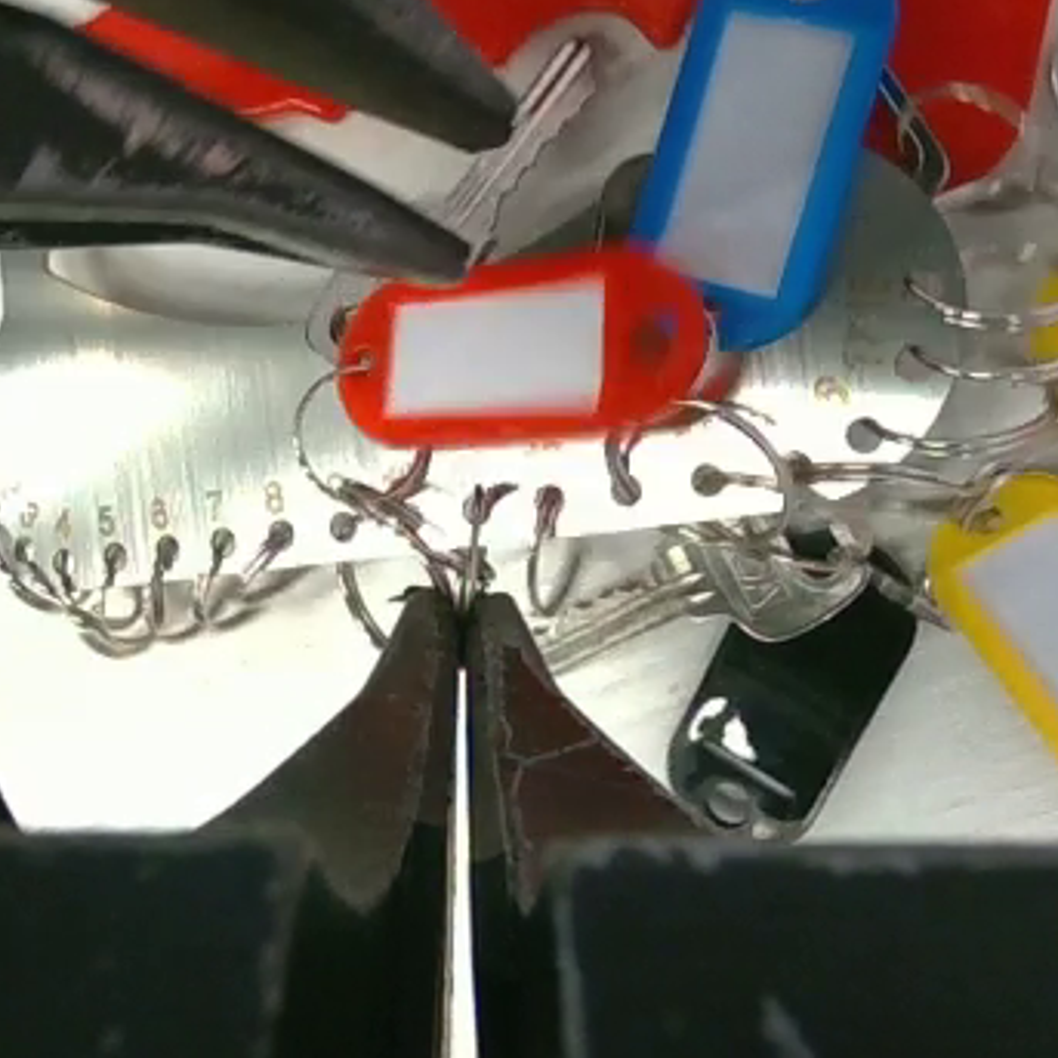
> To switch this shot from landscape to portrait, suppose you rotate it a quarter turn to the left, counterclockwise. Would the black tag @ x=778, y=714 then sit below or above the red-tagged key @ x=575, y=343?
Above.
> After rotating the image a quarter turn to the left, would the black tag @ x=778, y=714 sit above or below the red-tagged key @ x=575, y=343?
Above.
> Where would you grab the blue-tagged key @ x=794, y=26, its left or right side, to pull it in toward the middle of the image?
Left.
